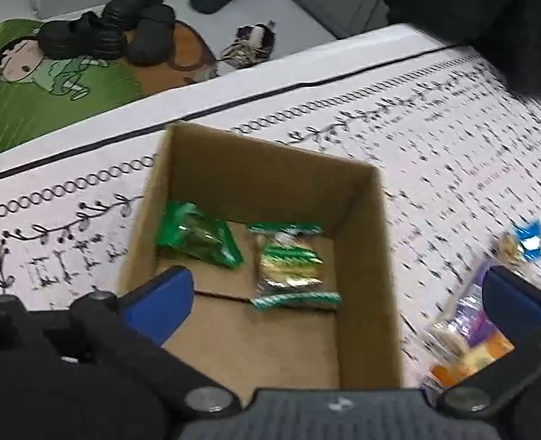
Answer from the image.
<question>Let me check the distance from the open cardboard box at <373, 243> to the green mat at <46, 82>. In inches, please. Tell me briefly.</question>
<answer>I get 37.3 in.</answer>
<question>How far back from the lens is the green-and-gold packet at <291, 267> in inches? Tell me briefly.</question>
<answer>Estimated at 12.2 in.</answer>
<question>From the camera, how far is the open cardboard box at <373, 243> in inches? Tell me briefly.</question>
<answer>Close to 11.0 in.</answer>
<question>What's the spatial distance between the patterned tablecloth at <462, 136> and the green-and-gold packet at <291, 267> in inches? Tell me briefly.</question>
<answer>About 12.0 in apart.</answer>
